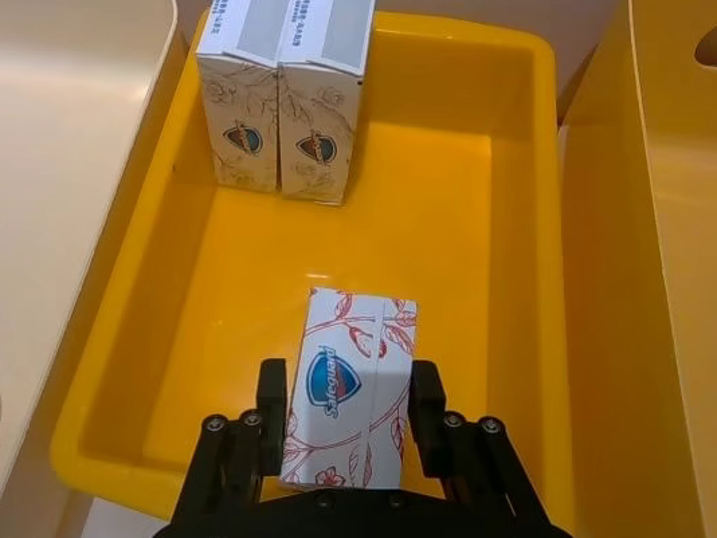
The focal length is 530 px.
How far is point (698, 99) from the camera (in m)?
0.287
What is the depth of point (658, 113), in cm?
29.9
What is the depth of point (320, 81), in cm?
21.6
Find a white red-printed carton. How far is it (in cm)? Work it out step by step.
Location: (351, 388)
Edges: (294, 385), (405, 400)
Apparent size = sqrt((405 - 294)**2 + (400 - 385)**2) = 112 px
Actual size ~ 3.5 cm
Depth = focal length * actual size / apparent size = 530 * 3.5 / 112 = 16.6 cm
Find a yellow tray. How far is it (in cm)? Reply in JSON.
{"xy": [446, 224], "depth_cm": 29.8}
